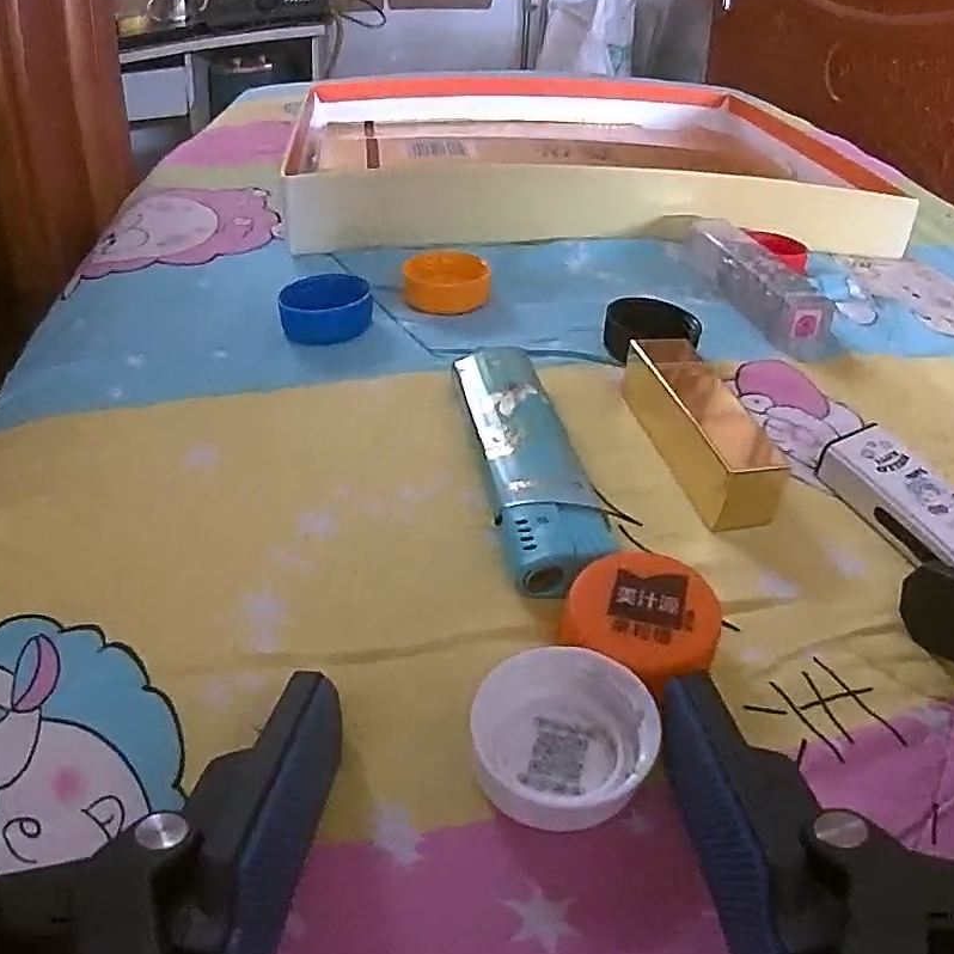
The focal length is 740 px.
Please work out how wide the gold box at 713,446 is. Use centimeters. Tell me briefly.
Around 2.4 centimetres across.
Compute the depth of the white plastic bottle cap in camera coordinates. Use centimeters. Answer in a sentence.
The camera is 11.7 centimetres from the white plastic bottle cap.
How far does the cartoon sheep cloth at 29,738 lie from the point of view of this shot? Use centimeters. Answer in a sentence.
It's about 11.2 centimetres away.
